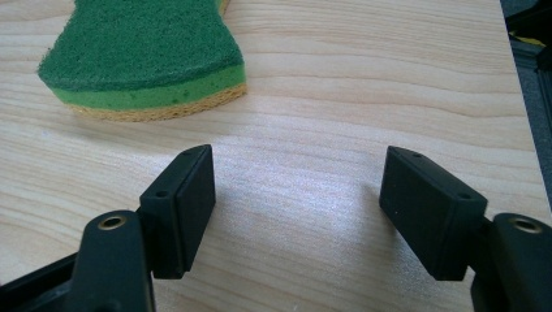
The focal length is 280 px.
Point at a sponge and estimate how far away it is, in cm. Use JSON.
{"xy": [142, 63], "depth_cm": 10.4}
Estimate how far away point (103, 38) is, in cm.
10.8
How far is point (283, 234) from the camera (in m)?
0.103
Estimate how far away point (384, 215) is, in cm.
10.6
